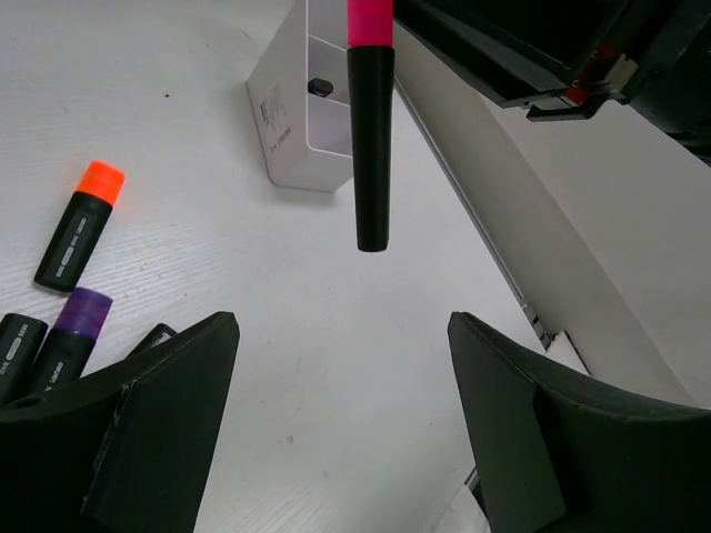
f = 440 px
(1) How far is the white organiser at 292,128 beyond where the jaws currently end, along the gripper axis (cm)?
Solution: 29.6 centimetres
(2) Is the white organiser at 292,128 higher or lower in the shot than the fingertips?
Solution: higher
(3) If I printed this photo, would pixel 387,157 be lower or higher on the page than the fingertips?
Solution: higher
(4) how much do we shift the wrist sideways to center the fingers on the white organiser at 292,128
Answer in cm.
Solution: 5.7 centimetres left
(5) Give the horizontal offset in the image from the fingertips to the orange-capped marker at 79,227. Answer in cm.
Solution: 19.3 centimetres left
